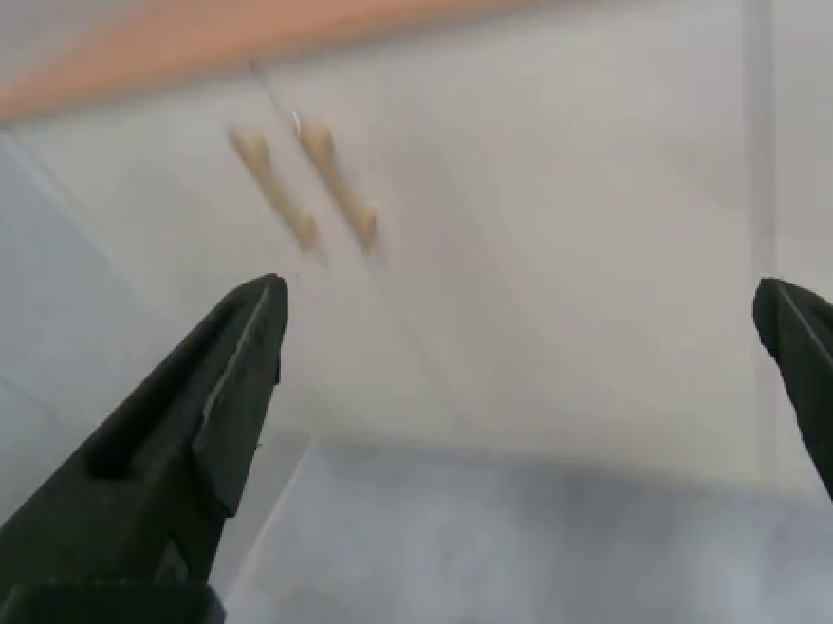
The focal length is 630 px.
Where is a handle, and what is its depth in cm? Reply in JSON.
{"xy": [251, 148], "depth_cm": 60.6}
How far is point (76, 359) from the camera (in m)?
0.860
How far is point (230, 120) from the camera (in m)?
0.601
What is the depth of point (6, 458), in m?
0.791
